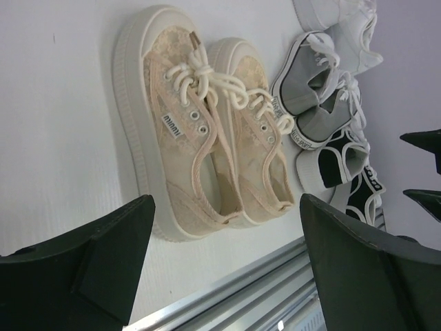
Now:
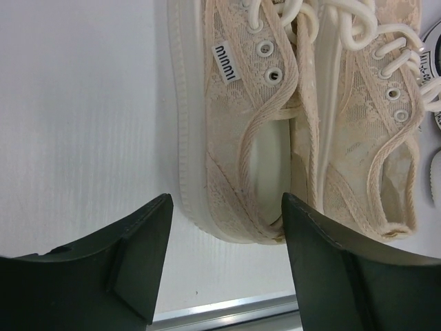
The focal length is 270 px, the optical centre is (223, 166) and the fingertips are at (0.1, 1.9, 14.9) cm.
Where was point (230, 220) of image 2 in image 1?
[194, 220]
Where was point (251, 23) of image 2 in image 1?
[183, 101]
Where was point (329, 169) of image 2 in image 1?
[239, 179]
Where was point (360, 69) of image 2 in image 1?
[243, 116]
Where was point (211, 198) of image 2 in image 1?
[178, 211]
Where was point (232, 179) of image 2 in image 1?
[191, 194]
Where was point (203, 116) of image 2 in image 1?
[160, 159]
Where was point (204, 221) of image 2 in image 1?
[172, 231]
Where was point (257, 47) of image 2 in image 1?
[189, 115]
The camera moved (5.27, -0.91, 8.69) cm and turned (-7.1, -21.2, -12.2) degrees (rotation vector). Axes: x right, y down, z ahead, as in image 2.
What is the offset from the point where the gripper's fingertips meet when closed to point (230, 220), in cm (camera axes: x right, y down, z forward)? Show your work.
Match in image 1: (194, 220)
Lens distortion: small
With the camera's turn undone = (194, 220) rotated by (7.1, 21.2, 12.2) degrees = (287, 190)
Parallax in x = 287 - 230 = 57 px
Pixels from centre = 287 - 223 = 64 px
Depth = (focal length · move right - pixels from centre · move ahead) / parallax = (270 · 5.27 - 64 · 8.69) / 57 = (1422.9 - 556.16) / 57 = 866.74 / 57 = 15.2 cm
Right of the camera = (x - centre x) · depth / focal length = (230 - 223) · 15.2 / 270 = 0.4 cm
Down from the camera = (y - centre y) · depth / focal length = (220 - 166) · 15.2 / 270 = 3.0 cm
Offset = (right, down, depth) - fingertips = (0.4, 3.0, 15.2) - (0.1, 1.9, 14.9) = (0.3, 1.1, 0.3) cm
Is that point where the fingertips would close? yes
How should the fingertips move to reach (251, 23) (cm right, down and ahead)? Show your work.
Match in image 1: (183, 101)
Lens distortion: small
With the camera's turn undone = (183, 101) rotated by (7.1, 21.2, 12.2) degrees = (304, 66)
Parallax in x = 304 - 251 = 53 px
Pixels from centre = 304 - 223 = 81 px
Depth = (focal length · move right - pixels from centre · move ahead) / parallax = (270 · 5.27 - 81 · 8.69) / 53 = (1422.9 - 703.89) / 53 = 719.01 / 53 = 13.6 cm
Right of the camera = (x - centre x) · depth / focal length = (251 - 223) · 13.6 / 270 = 1.4 cm
Down from the camera = (y - centre y) · depth / focal length = (23 - 166) · 13.6 / 270 = -7.2 cm
Offset = (right, down, depth) - fingertips = (1.4, -7.2, 13.6) - (0.1, 1.9, 14.9) = (1.3, -9.1, -1.3) cm
Is that point where the fingertips would close? no
